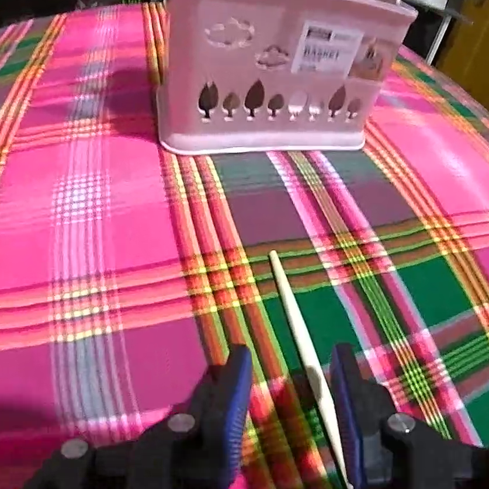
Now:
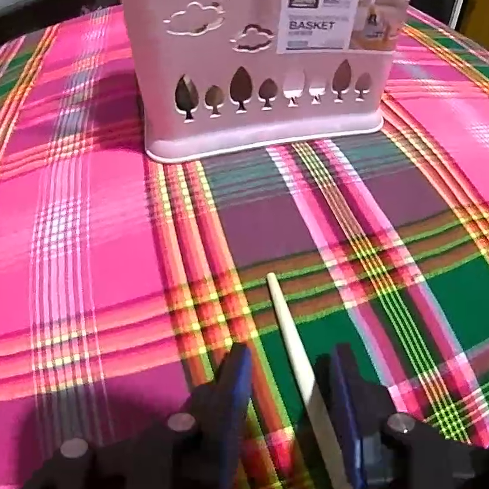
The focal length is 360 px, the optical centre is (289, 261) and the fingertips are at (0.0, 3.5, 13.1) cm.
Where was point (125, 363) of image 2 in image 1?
[142, 317]
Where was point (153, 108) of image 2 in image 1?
[177, 104]
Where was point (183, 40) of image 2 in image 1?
[216, 50]
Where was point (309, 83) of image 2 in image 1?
[310, 102]
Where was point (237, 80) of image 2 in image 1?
[252, 91]
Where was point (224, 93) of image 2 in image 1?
[240, 100]
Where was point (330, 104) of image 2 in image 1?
[324, 121]
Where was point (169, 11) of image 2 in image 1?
[209, 23]
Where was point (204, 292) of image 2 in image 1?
[215, 262]
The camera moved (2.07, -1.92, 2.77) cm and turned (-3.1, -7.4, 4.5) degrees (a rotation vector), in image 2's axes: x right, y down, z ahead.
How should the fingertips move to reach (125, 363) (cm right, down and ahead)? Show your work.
Match in image 1: (142, 317)
Lens distortion: too large to triangulate
Depth ≈ 12.1 cm
Right of the camera ≈ -6.1 cm
Down from the camera ≈ 3.8 cm
From the fingertips = (right, down, depth) - fingertips = (-6.1, 3.8, 12.1) - (0.0, 3.5, 13.1) = (-6.1, 0.3, -1.0) cm
If I closed now, would that point be between the fingertips? no
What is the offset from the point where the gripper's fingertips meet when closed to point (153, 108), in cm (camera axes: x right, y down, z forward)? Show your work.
Match in image 1: (177, 104)
Lens distortion: significant, but it mostly cancels in the depth
Corrected for the turn = (177, 104) rotated by (3.1, 7.4, -4.5) degrees = (212, 93)
Shift in x = 212 - 153 = 59 px
Pixels from centre = 212 - 289 = -77 px
Depth = (focal length · move right - pixels from centre · move ahead) / shift = (360 · 2.07 - (-77) · 2.77) / 59 = (745.2 - (-213.29)) / 59 = 958.49 / 59 = 16.2 cm
Right of the camera ≈ -6.9 cm
Down from the camera ≈ -7.8 cm
From the fingertips = (right, down, depth) - fingertips = (-6.9, -7.8, 16.2) - (0.0, 3.5, 13.1) = (-6.9, -11.3, 3.1) cm
If I closed now, would that point be between the fingertips? no
